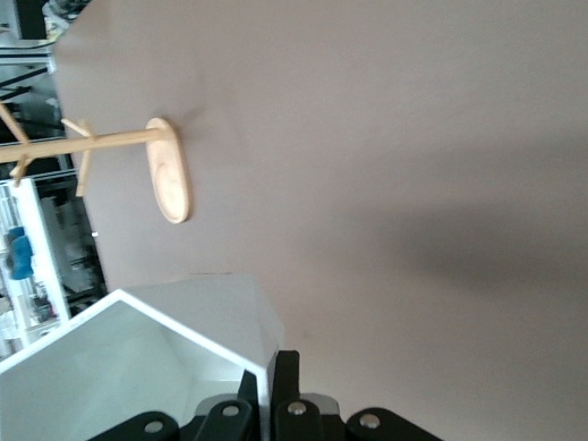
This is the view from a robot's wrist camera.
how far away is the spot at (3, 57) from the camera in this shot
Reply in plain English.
It's about 51.3 inches away.
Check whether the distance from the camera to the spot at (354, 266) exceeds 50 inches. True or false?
False.
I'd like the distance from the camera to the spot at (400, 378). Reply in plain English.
Somewhere near 21.6 inches.
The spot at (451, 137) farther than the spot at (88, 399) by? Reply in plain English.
The spot at (451, 137) is 9.5 inches farther back.
